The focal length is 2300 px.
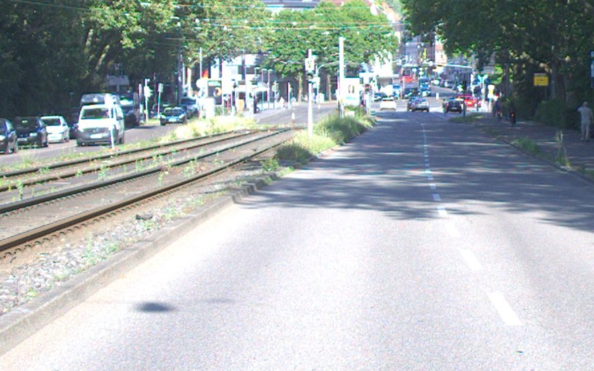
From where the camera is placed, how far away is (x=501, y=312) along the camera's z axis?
56.5 ft

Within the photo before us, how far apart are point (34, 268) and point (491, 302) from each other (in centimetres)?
435

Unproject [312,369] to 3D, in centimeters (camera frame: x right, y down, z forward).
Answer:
(9, 107, 1346)

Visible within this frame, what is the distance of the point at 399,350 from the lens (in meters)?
14.5

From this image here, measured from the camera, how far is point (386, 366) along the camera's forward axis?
13.6 m

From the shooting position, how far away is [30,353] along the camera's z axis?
46.5 ft

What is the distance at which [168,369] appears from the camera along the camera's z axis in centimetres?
1349

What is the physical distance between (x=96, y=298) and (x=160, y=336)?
288 centimetres

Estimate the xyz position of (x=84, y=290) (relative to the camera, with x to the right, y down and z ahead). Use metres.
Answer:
(-1.63, 0.80, 17.76)

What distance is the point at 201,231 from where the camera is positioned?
27.6 metres

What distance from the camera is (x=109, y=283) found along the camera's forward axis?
753 inches

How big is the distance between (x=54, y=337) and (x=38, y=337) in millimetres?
107

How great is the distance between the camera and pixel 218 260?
892 inches

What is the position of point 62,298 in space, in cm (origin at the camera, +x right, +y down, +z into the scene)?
(-168, 80, 1658)

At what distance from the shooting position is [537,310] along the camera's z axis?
17.4 m
